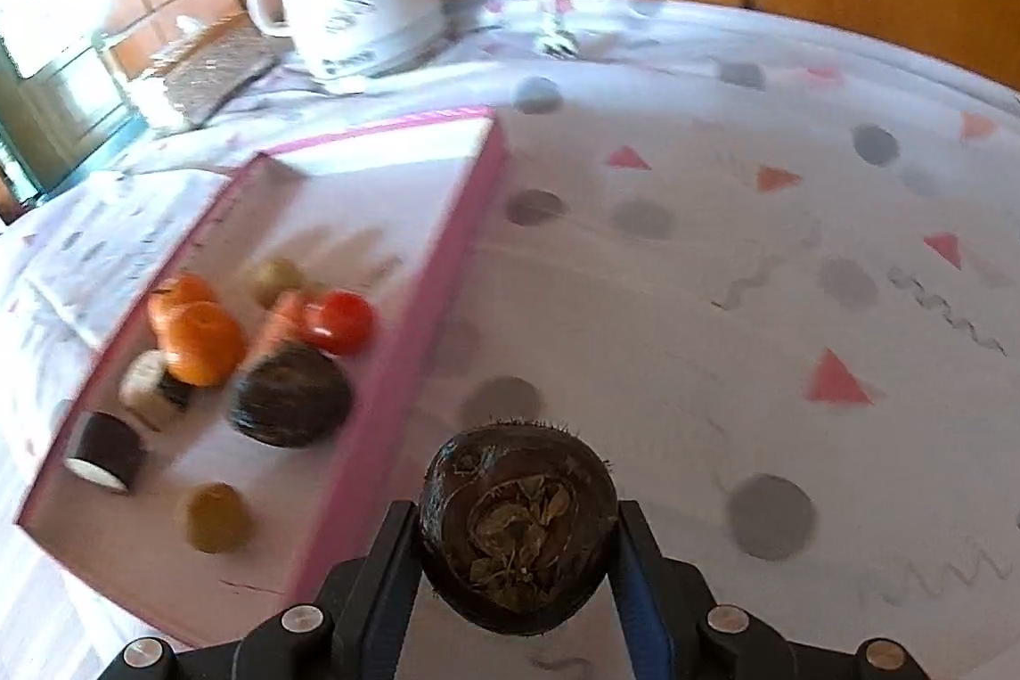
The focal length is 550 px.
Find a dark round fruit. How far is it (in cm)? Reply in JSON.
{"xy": [517, 524], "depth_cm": 10.2}
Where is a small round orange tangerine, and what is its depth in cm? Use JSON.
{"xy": [200, 339], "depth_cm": 21.8}
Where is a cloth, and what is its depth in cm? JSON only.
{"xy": [898, 351], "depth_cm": 18.6}
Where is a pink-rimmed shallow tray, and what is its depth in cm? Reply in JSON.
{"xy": [379, 210], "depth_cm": 29.7}
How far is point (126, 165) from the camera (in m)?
0.56
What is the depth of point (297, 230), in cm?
30.7
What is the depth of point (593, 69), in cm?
31.9
